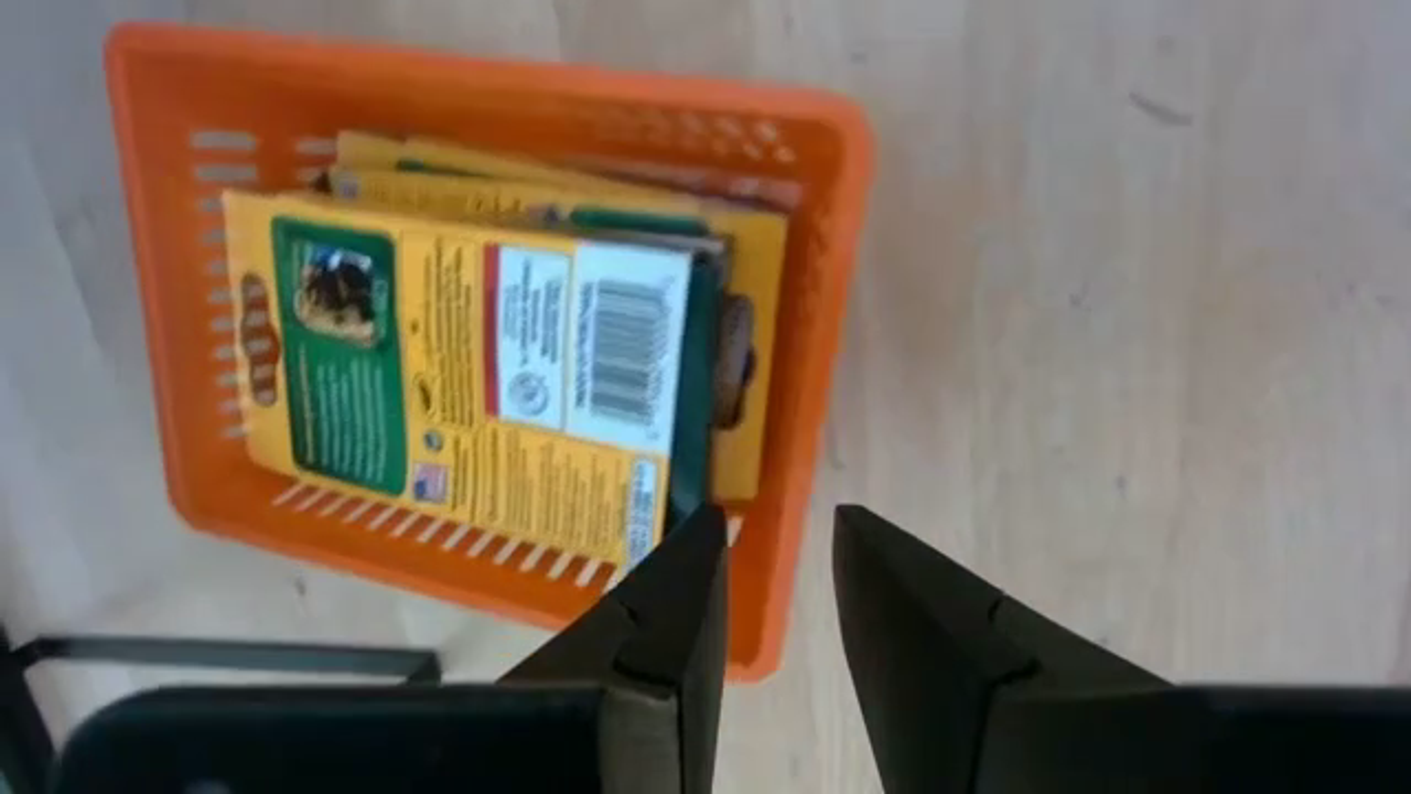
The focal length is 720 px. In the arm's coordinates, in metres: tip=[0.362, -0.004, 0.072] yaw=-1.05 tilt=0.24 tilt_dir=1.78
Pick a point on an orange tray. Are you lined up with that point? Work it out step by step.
Orange tray: at (232, 100)
Going straight down, the gripper lands at: (822, 390)
Gap right in the image ≈ -0.132 m
Gap up in the image ≈ 0.073 m
Image right, in the arm's axes = (cos(yaw), sin(yaw)) = (cos(-1.05), sin(-1.05)) = (0.498, -0.867)
Image up, in the arm's axes = (-sin(yaw), cos(yaw)) = (0.867, 0.498)
Move = gap right × image right + gap up × image up = -0.132 × (0.498, -0.867) + 0.073 × (0.867, 0.498) = (-0.002, 0.151) m
Goal = tip + move = (0.362, -0.004) + (-0.002, 0.151) = (0.360, 0.147) m
Distance to move = √((-0.002)² + 0.151²) = 0.151 m
Lined up (within 0.02 m)? 0.151 ≥ 0.02, so no
